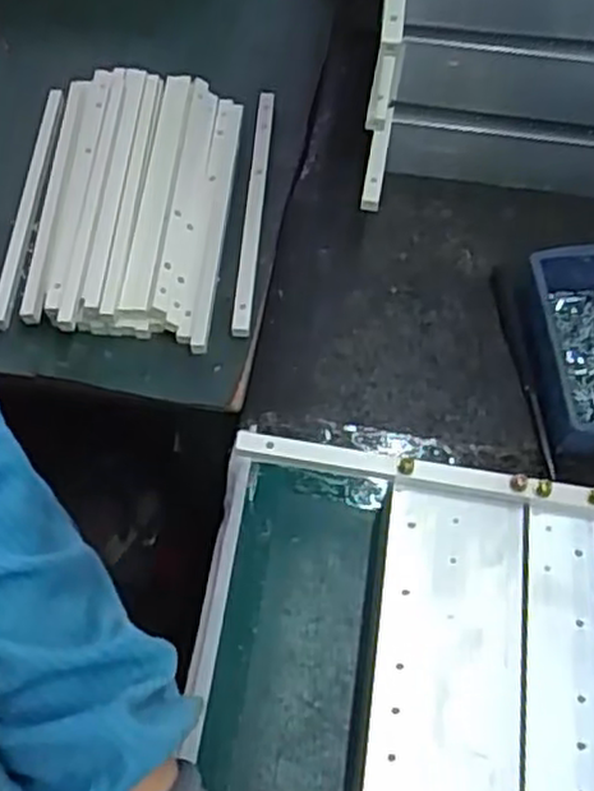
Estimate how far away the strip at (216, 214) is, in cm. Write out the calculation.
Opposite edges: (232, 102), (192, 353)
True size ≈ 20.2 cm
Apparent size = √((232 − 192)² + (353 − 102)²) = 254 px
Focal length ≈ 810 px
Depth = focal length × true size / apparent size = 810 × 20.2 / 254 = 64.4 cm
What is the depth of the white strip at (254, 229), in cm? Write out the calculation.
Opposite edges: (269, 91), (239, 337)
True size ≈ 20.0 cm
Apparent size = √((269 − 239)² + (337 − 91)²) = 248 px
Depth = focal length × true size / apparent size = 810 × 20.0 / 248 = 65.3 cm
